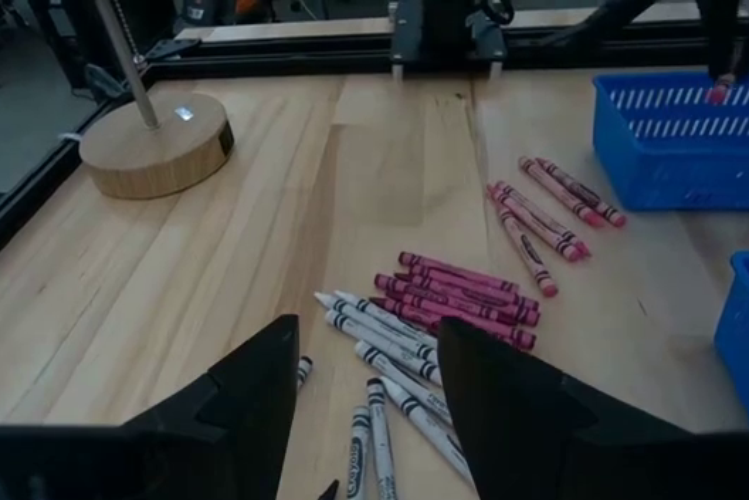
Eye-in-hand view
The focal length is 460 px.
Query: Is the silvery-grey crayon @ column 373, row 387 situated within 20 cm of the tips of the gripper's fingers, straight-line?
Result: Yep.
Query: Would going 6 cm forward take the gripper's fingertips beyond the silvery crayon @ column 443, row 441?
Result: Nope.
Query: Seen in this image, does the gripper lie right or left of the silvery crayon @ column 443, row 441?
Result: Left.
